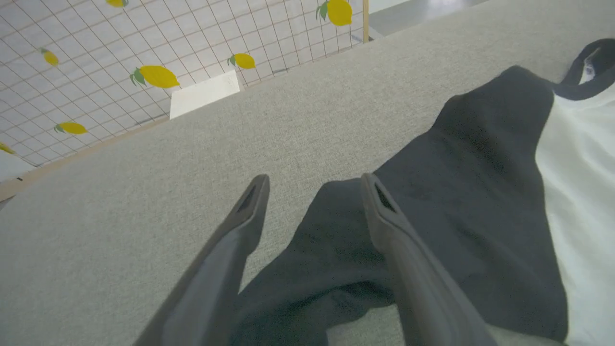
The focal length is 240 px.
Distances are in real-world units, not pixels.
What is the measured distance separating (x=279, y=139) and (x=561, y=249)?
22.4cm

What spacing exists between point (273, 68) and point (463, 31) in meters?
0.622

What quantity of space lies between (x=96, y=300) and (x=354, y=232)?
207mm

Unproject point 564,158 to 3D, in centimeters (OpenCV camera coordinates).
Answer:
(17.4, -0.3, 14.7)

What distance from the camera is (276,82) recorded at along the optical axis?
0.305 m

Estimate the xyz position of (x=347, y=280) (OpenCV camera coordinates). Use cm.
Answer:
(2.6, 7.0, 14.0)

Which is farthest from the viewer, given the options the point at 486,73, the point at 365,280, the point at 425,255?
the point at 486,73

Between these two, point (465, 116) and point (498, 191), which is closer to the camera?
point (498, 191)

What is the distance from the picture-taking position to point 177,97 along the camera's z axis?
0.747 m

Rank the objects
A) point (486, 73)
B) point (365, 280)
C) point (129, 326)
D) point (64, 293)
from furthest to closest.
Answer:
point (486, 73)
point (64, 293)
point (129, 326)
point (365, 280)

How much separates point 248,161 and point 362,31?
76.8 cm

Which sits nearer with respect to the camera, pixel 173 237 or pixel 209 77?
pixel 173 237

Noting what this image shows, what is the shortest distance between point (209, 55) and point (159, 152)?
554 millimetres

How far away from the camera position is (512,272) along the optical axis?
13.2cm

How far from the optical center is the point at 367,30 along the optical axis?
79.7 centimetres

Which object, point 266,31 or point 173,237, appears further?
point 266,31

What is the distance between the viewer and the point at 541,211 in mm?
145

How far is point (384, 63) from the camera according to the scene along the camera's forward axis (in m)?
0.280

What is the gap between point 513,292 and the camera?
128 mm

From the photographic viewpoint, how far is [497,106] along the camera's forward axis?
167 millimetres

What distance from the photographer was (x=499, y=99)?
0.167 metres

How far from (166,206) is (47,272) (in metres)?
0.127

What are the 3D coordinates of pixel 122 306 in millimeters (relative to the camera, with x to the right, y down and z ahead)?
(-135, 107, 170)
